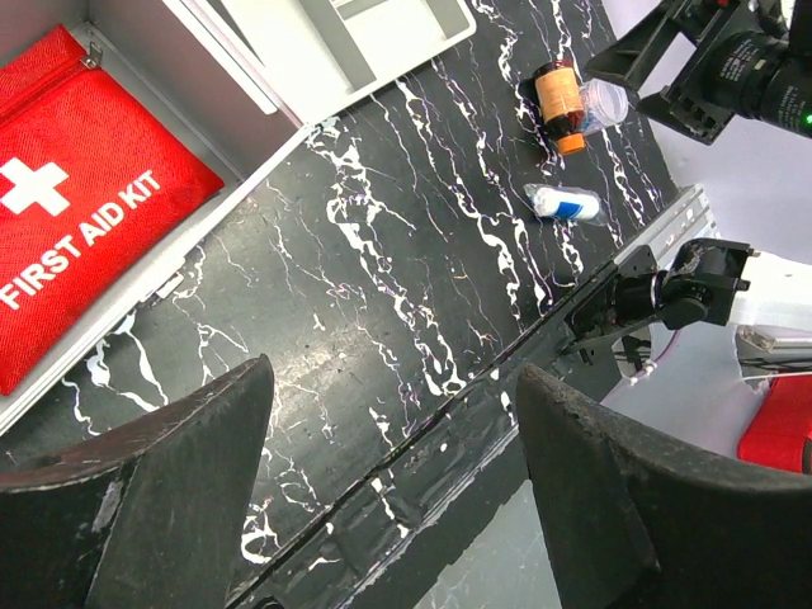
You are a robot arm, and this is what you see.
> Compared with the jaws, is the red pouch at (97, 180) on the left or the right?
Left.
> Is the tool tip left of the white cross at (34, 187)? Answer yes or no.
No.
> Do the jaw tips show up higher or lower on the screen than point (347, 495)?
Higher.
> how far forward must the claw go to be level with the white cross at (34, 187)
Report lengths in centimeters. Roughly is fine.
15 centimeters.
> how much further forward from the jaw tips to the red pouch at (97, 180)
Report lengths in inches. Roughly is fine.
7 inches.
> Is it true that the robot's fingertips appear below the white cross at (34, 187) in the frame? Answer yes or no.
Yes.
